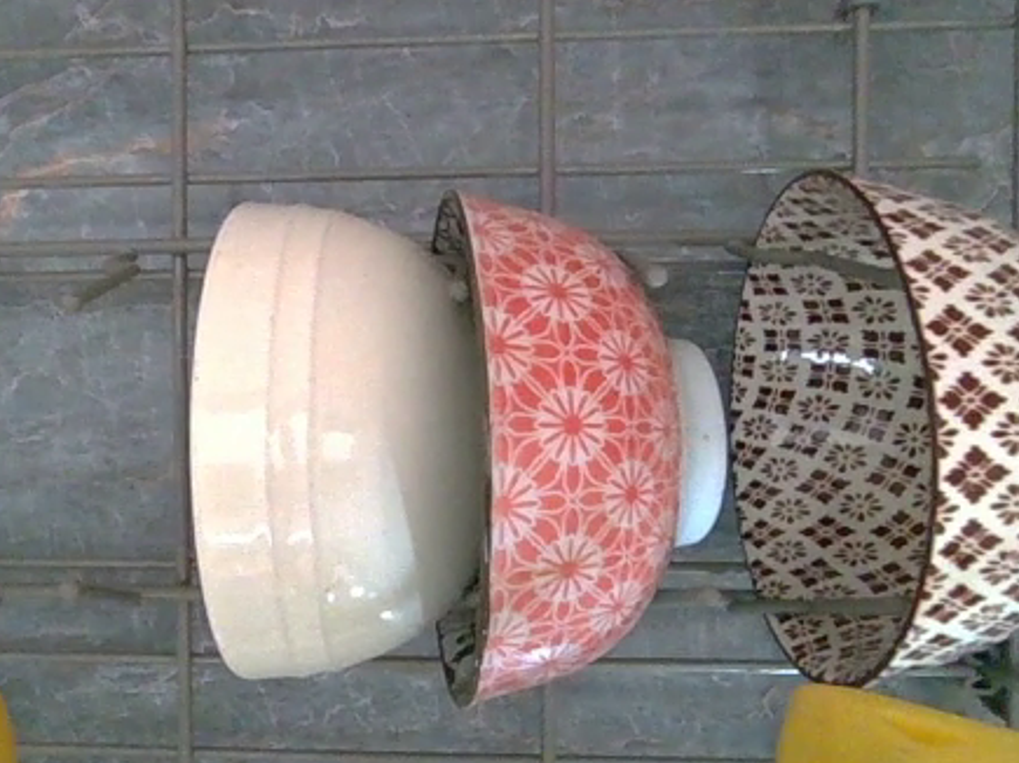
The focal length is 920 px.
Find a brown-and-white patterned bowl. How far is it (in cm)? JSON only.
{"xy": [931, 401], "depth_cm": 16.2}
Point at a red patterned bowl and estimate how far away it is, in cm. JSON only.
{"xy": [582, 424], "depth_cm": 16.3}
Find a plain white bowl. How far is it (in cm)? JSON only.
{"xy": [338, 394], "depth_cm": 17.5}
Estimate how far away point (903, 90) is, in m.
0.293
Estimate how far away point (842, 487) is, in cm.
24.9
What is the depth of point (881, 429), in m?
0.243
